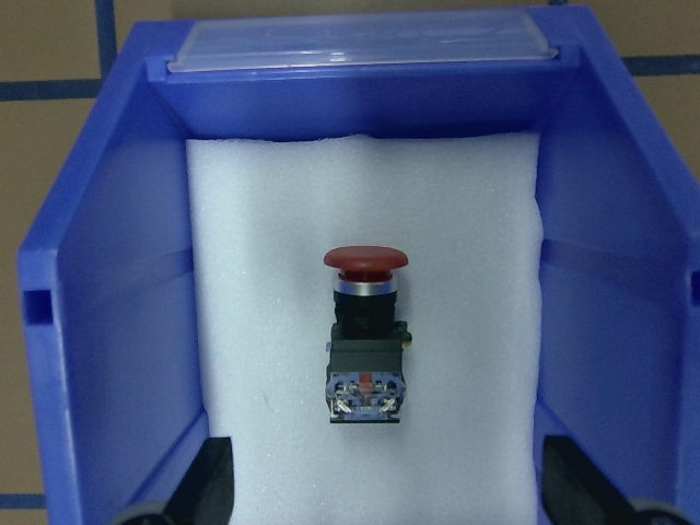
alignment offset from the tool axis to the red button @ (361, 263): Left by 0.4 inches, then up by 2.0 inches.
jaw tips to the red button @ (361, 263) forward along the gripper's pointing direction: 2.6 inches.
